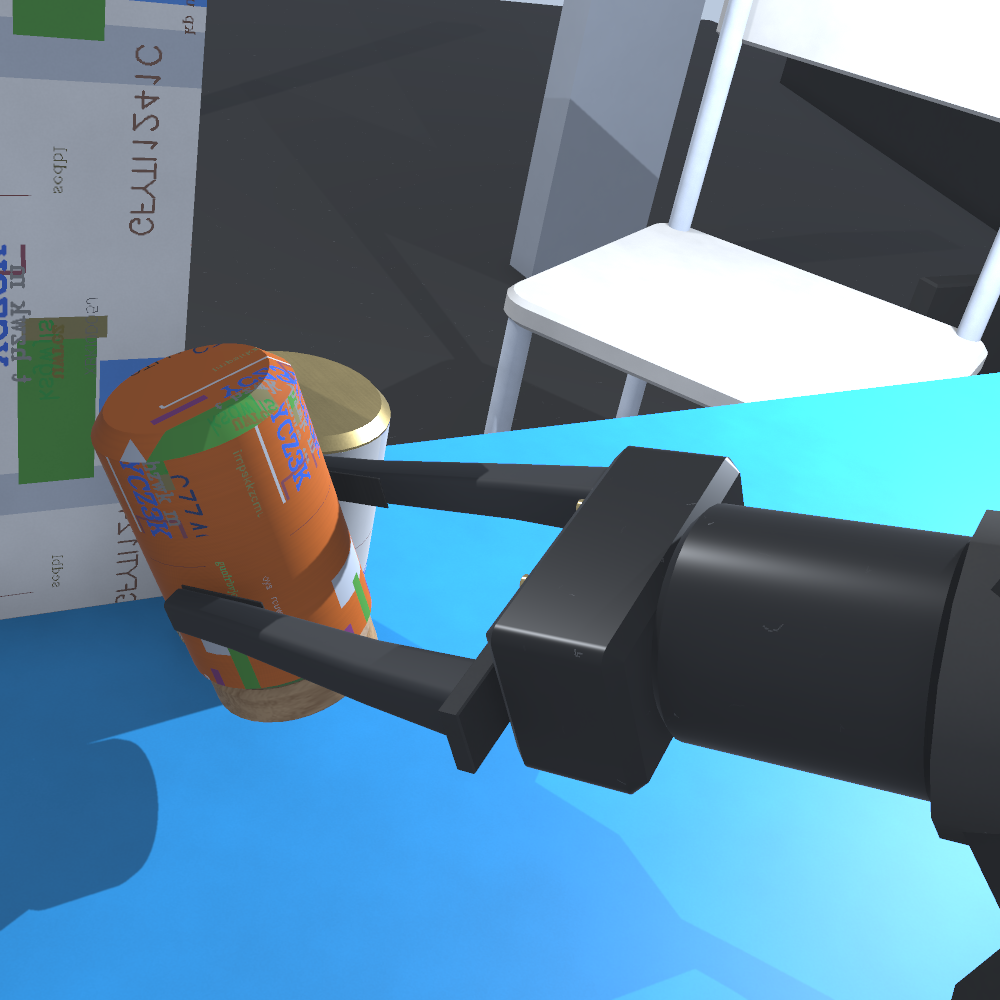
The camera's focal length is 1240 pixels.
1. Say the depth of the surface at (341, 527).
(A) 0.401 meters
(B) 0.801 meters
A
2. Quick check: how far is the surface at (36, 278) from the jar @ (235, 507)?
(A) 0.078 meters
(B) 0.123 meters
(C) 0.049 meters
(D) 0.196 meters
B
3. Could you work out the distance between the surface at (11, 347) and the surface at (238, 543)?
(A) 0.081 meters
(B) 0.126 meters
(C) 0.197 meters
(D) 0.308 meters
B
4. Is it more than 0.5 meters from the camera to the jar @ (235, 507)?
(A) Yes
(B) No
B
5. Say the depth of the surface at (238, 543).
(A) 0.757 meters
(B) 0.369 meters
B
